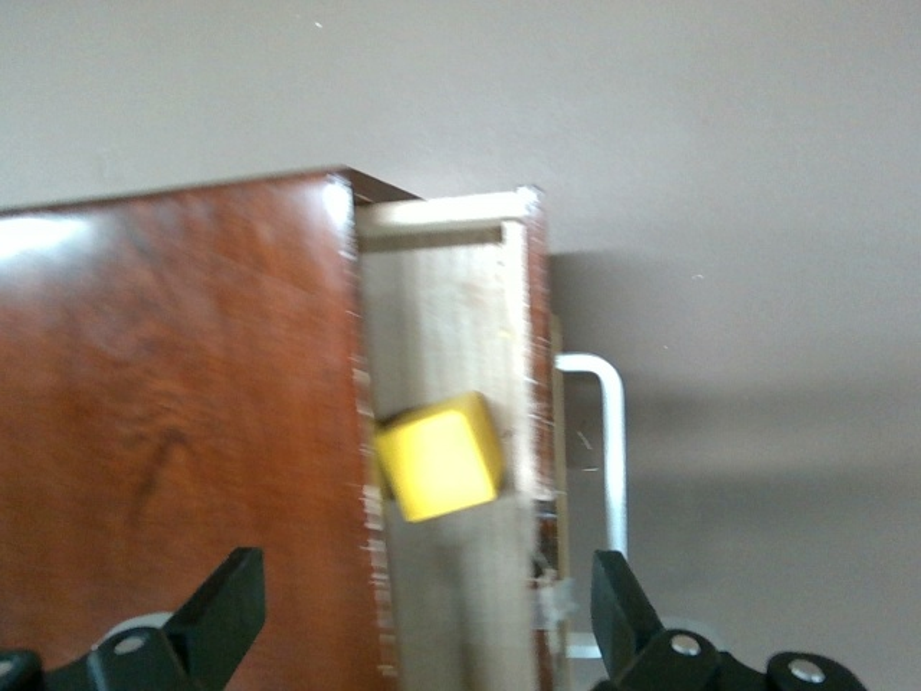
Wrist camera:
Query: Along the direction of approach, how far does the block at 439,452 lie ahead of the tips? Use mm. Just the number.
Result: 108
Query: Teleop check: in the wrist view, should I jog up or down to line up with the block at 439,452, and how far? Use mm.
Result: up: 4
